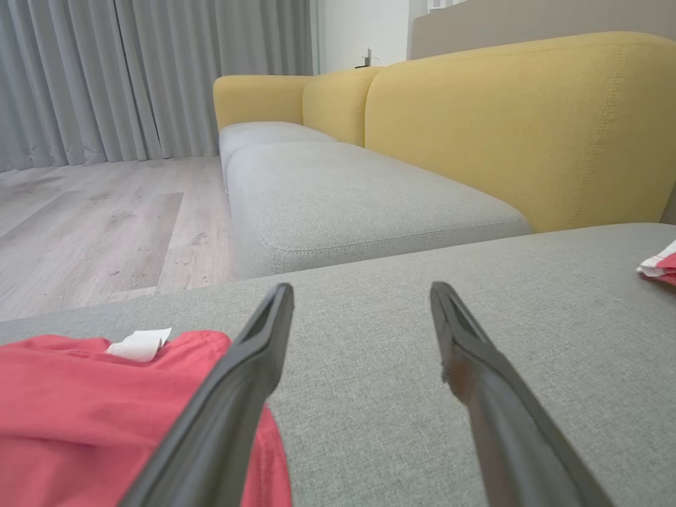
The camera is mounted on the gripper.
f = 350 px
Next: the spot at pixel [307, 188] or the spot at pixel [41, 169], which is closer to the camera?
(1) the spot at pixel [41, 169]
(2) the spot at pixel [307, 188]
(2) the spot at pixel [307, 188]
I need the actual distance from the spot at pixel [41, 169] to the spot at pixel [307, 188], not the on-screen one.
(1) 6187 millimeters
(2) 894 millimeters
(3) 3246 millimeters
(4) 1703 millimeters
(3) 3246 millimeters
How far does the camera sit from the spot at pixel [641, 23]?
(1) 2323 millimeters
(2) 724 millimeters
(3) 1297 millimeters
(2) 724 millimeters
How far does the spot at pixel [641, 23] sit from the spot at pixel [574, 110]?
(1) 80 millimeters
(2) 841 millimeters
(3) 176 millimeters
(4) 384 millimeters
(4) 384 millimeters
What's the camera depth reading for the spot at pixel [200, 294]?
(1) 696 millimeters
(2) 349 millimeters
(2) 349 millimeters
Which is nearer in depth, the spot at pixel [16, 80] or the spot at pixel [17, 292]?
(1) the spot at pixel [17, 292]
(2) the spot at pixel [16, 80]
(1) the spot at pixel [17, 292]
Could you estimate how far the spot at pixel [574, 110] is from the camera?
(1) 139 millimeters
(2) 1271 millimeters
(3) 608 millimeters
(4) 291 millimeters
(3) 608 millimeters
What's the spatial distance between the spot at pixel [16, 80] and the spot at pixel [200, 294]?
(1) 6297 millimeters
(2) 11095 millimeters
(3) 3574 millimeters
(3) 3574 millimeters
